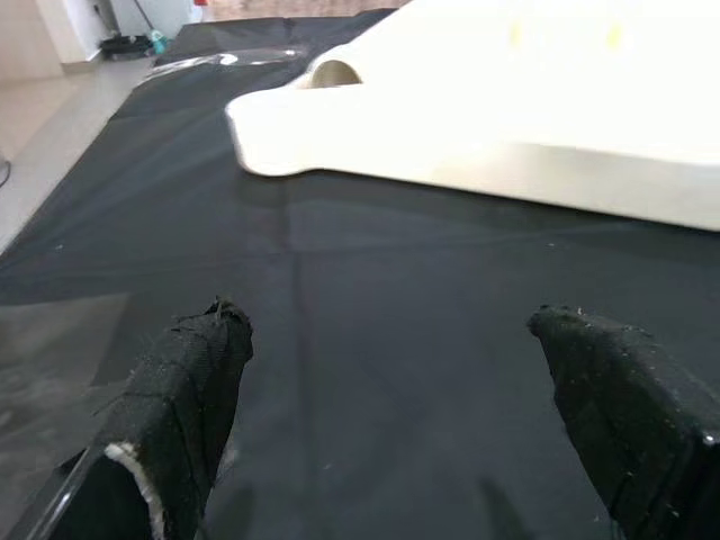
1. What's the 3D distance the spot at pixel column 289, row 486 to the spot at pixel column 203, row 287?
10.9 cm
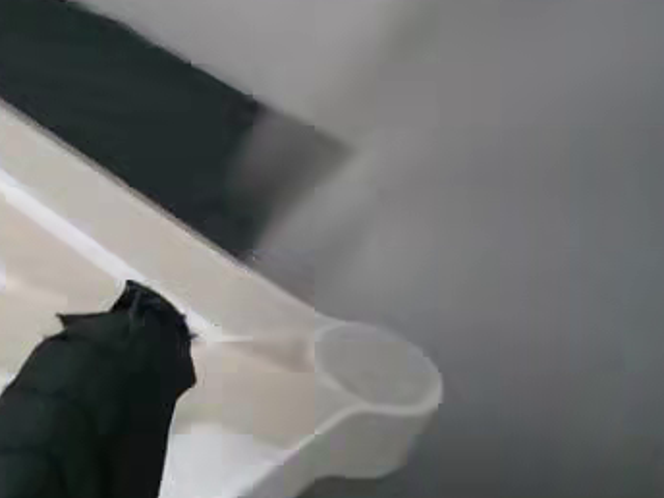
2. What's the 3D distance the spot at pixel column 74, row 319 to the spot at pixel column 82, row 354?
1.0 cm
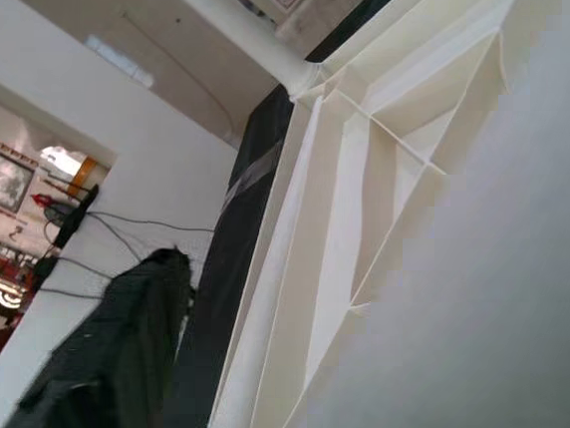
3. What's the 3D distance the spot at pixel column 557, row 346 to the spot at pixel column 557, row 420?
1.8 cm
